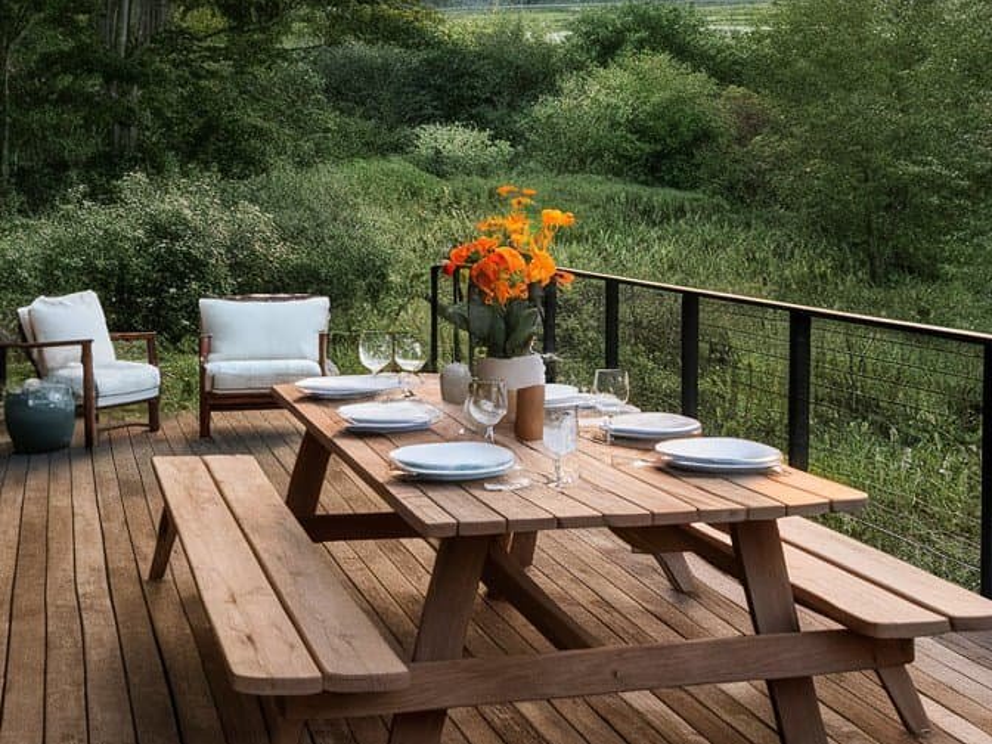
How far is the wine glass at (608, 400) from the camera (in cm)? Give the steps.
Edge pixels: (608, 368), (608, 442)
Actual span ≈ 20.2 cm
Span in pixels = 442 − 368 = 74 px
Focal length ≈ 1410 px
Distance = focal length × actual span / span in pixels = 1410 × 20.2 / 74 = 384.9 cm
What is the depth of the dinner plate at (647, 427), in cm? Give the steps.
Edge pixels: (605, 427), (701, 429)
Actual span ≈ 24.9 cm
Span in pixels = √((701 − 605)² + (429 − 427)²) = 96 px
Distance = focal length × actual span / span in pixels = 1410 × 24.9 / 96 = 365.7 cm
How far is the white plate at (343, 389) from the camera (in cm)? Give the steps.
Edge pixels: (297, 389), (405, 385)
Actual span ≈ 33.5 cm
Span in pixels = √((405 − 297)² + (389 − 385)²) = 108 px
Distance = focal length × actual span / span in pixels = 1410 × 33.5 / 108 = 437.4 cm
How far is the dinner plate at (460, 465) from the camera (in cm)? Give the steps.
Edge pixels: (389, 460), (515, 460)
Actual span ≈ 28.7 cm
Span in pixels = 515 − 389 = 126 px
Distance = focal length × actual span / span in pixels = 1410 × 28.7 / 126 = 321.2 cm
